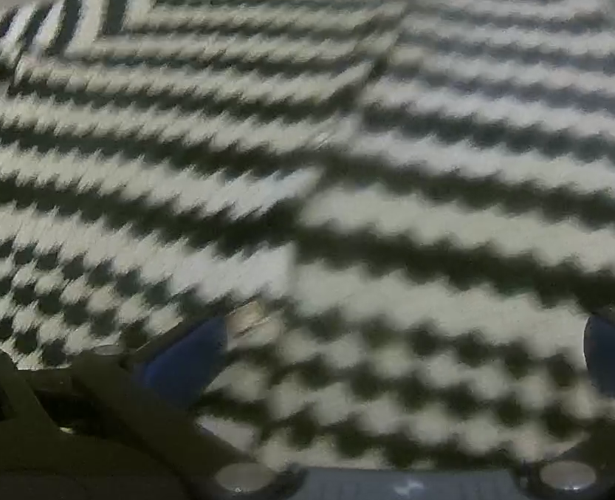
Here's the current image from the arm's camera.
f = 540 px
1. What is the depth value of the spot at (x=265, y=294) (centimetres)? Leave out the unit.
19.2
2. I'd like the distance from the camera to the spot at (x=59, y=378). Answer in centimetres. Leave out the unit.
8.7
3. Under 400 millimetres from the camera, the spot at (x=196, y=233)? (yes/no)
yes
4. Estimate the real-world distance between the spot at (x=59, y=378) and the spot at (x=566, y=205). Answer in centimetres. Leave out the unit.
18.3
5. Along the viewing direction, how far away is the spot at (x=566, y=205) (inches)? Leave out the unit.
7.7
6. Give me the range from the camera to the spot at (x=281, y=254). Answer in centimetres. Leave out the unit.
20.1
